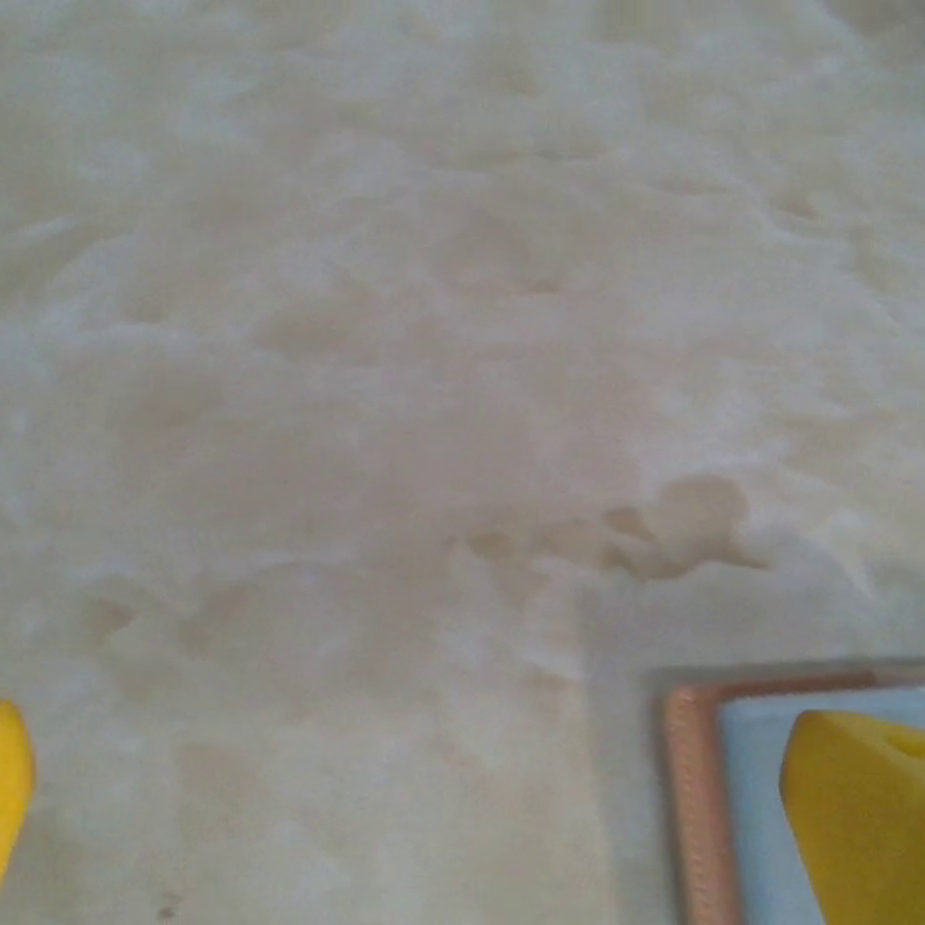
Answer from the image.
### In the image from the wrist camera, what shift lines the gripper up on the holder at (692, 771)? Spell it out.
right seven centimetres / down eight centimetres

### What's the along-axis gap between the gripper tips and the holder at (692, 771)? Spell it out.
seven centimetres

